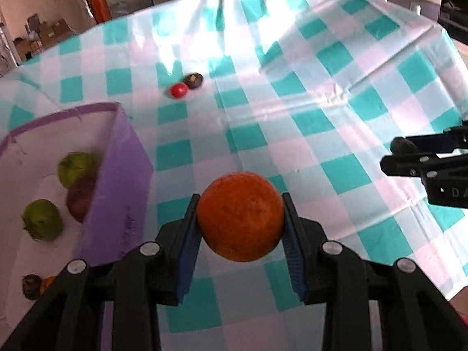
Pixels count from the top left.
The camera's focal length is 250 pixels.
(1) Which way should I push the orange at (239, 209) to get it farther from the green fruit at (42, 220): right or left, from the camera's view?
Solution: right
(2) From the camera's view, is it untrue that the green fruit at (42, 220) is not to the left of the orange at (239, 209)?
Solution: yes
